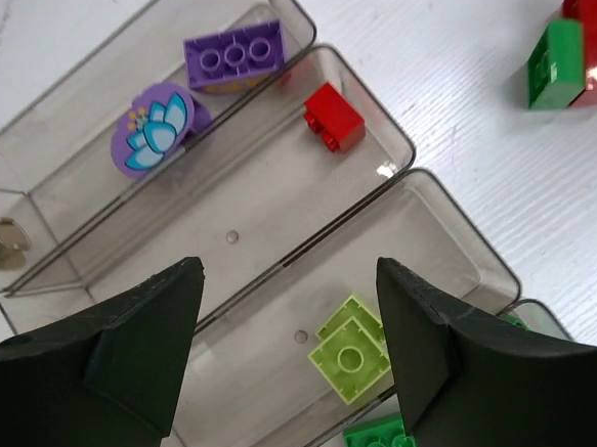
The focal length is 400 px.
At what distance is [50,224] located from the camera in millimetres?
287

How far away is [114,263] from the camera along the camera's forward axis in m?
0.278

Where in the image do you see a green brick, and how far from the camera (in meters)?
(576, 43), 0.197 meters

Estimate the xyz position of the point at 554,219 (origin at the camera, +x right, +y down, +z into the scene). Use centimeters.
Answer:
(15.1, -0.2, 23.3)

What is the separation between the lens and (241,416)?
259mm

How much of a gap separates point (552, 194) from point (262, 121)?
0.183 m

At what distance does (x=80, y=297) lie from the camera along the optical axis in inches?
10.74

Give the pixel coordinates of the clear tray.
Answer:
(401,171)

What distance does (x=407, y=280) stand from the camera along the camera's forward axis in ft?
0.375

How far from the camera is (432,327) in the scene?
0.083m

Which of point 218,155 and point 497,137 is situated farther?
point 218,155

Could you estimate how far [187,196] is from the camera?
270mm

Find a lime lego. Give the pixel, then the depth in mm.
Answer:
(350, 352), 204 mm

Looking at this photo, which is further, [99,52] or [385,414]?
[99,52]

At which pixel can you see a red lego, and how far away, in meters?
(333, 118), 0.222 meters

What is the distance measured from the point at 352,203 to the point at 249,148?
3.02 inches

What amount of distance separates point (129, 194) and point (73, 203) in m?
0.100

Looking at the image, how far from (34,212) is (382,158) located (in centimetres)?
24.8

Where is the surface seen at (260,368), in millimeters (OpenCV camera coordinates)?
(-24, 94, 259)

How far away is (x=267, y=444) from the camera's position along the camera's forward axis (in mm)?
256

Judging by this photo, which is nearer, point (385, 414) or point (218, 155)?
point (385, 414)
